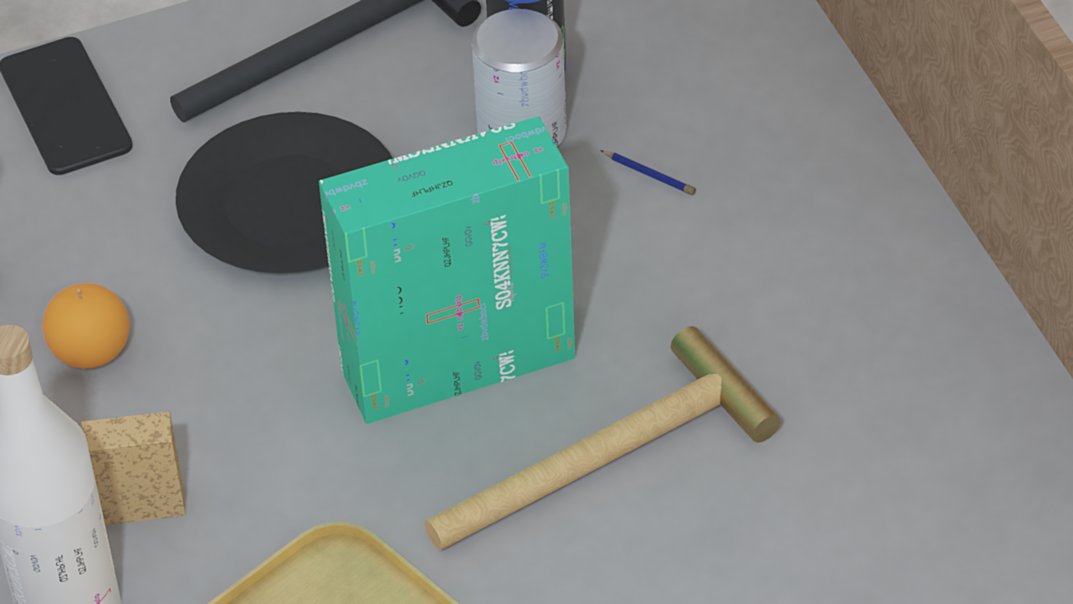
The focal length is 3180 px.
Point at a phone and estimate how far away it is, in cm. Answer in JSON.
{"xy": [65, 106], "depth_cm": 268.4}
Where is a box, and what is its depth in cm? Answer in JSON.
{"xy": [451, 267], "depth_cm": 235.7}
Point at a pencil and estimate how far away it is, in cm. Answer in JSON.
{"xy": [651, 172], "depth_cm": 261.2}
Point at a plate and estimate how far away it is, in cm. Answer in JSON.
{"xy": [270, 188], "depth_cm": 261.6}
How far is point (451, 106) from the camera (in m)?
2.680
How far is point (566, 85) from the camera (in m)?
2.693
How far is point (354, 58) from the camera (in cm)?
272.4
